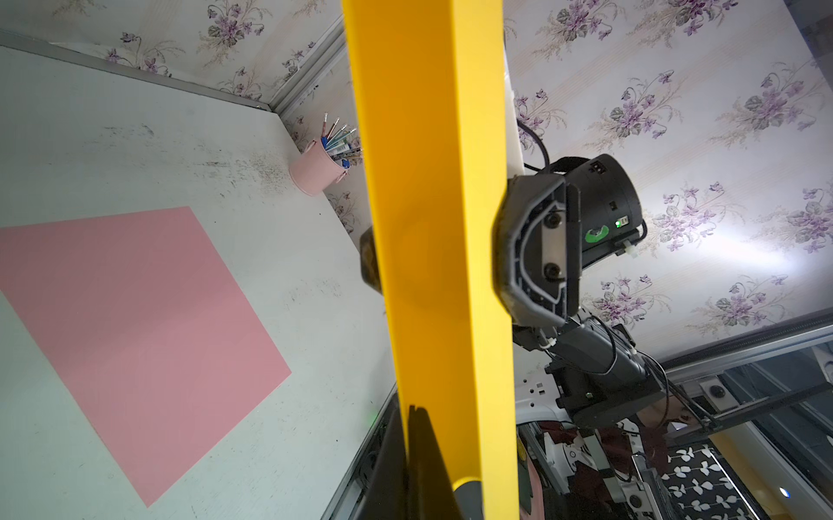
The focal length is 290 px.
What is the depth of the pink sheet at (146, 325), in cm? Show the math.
True span ≈ 29.7 cm
Edges: (75, 220), (222, 437)
Span in pixels = √((222 − 75)² + (437 − 220)²) = 262 px
Depth = focal length × true span / span in pixels = 290 × 29.7 / 262 = 32.9 cm
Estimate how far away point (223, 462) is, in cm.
35.1
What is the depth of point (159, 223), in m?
0.415
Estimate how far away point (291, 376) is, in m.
0.474
